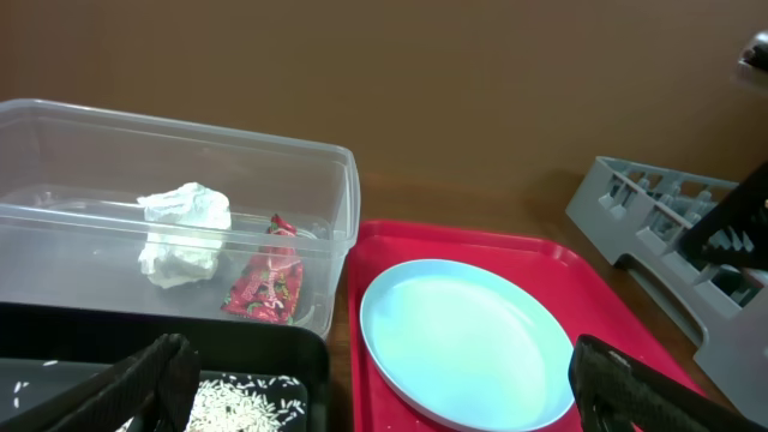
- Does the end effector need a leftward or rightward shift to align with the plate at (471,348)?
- For the plate at (471,348), it's right.
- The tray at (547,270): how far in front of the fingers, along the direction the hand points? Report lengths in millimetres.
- Something like 328 millimetres.
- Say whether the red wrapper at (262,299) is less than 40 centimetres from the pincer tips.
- Yes.
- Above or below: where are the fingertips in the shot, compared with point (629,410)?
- In the shot, the fingertips are above point (629,410).
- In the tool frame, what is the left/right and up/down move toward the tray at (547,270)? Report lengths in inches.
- To center the tray at (547,270) on the tool axis, the gripper moves 7.8 inches to the right and 7.7 inches down.
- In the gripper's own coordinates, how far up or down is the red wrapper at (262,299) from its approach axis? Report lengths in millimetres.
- The gripper should go 129 millimetres down.
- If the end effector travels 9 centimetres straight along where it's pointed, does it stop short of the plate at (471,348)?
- Yes.
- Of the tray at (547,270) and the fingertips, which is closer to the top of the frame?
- The tray at (547,270) is nearer the top of the frame than the fingertips.
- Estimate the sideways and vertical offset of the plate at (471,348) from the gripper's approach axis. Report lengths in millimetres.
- You'd move 75 millimetres to the right and 178 millimetres down.
